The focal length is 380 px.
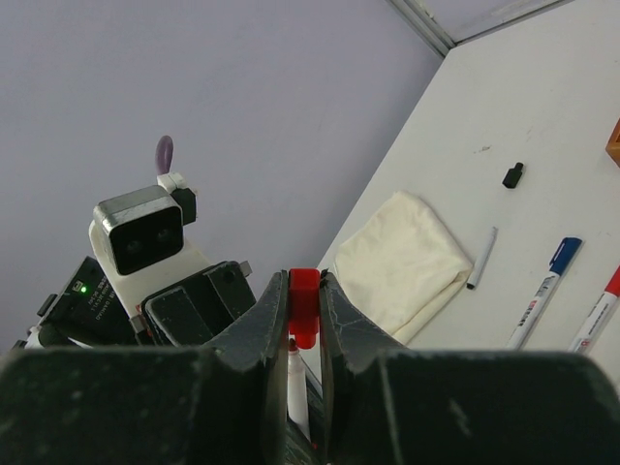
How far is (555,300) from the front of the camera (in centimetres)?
36.0

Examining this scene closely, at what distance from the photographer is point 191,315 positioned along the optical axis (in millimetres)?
205

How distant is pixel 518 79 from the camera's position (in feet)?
1.887

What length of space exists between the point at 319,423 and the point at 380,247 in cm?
44.3

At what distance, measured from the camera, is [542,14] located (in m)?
0.612

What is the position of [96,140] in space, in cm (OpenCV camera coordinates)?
(-37.7, -16.4, 66.2)

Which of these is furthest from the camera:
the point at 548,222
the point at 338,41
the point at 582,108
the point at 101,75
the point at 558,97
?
the point at 338,41

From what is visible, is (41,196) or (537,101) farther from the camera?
(41,196)

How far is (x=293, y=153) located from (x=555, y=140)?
473 millimetres

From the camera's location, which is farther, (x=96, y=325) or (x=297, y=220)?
(x=297, y=220)

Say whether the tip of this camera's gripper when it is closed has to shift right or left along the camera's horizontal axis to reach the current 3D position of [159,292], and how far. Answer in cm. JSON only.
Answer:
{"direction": "left", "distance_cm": 8.5}

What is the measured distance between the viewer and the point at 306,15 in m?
0.741

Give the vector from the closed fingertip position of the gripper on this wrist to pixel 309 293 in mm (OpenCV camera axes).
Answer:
(2, 4, -15)

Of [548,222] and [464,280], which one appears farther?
[464,280]

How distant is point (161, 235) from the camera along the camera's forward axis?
21.7 centimetres

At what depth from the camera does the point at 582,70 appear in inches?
18.97

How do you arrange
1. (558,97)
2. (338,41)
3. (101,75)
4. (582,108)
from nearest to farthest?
(582,108)
(558,97)
(101,75)
(338,41)

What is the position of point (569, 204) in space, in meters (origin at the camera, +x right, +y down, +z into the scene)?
(0.277, -0.031, 0.400)

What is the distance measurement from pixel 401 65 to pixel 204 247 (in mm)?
580

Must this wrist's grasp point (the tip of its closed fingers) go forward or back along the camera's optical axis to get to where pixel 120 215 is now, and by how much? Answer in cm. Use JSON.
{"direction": "forward", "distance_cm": 4.8}

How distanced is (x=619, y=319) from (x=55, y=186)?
797 millimetres

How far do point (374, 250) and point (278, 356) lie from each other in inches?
21.54

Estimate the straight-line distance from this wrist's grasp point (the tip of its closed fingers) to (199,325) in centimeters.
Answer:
8.7

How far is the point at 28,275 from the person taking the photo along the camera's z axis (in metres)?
0.668

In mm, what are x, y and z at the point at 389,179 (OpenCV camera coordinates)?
(154, -104, 729)

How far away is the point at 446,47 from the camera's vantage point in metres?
0.840

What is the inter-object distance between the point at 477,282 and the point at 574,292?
0.351ft
